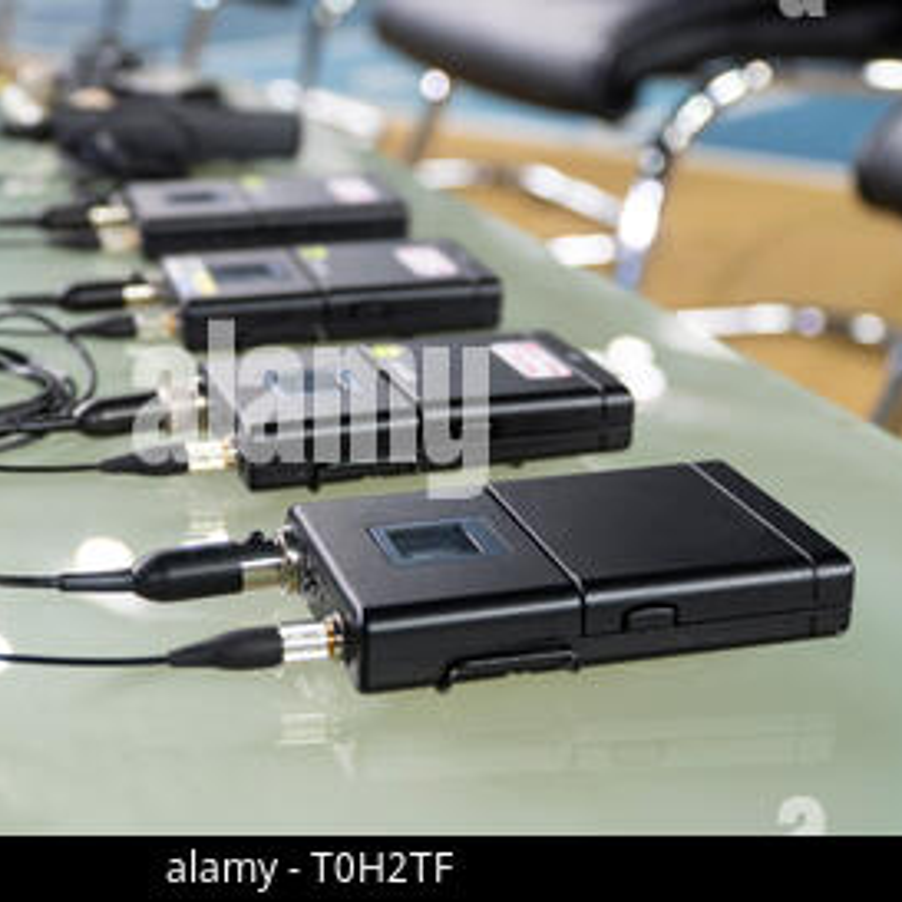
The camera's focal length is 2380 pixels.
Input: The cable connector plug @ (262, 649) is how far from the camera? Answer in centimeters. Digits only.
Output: 41
